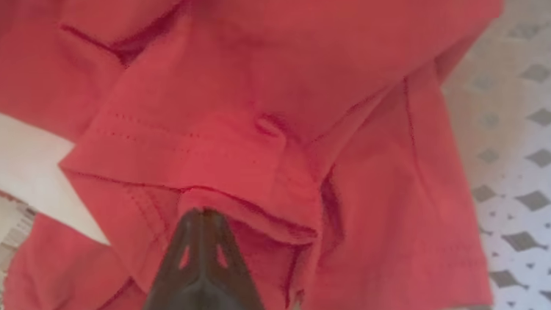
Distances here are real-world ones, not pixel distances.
distance from the spot at (496, 194) to the spot at (135, 301) is roughly twelve centimetres
distance from the spot at (1, 283) to the spot at (162, 202) is roughly nine centimetres
distance from the spot at (174, 116) to the red garment at pixel (275, 70) is roughly three centimetres
distance from the spot at (449, 226) to the spot at (12, 71) is roughly fourteen centimetres
The spot at (449, 226) is more remote from the camera than the red garment at pixel (275, 70) by two centimetres.
From the viewpoint of this photo, the spot at (496, 194) is thirteen centimetres away.
The spot at (135, 301) sits twelve centimetres from the camera.
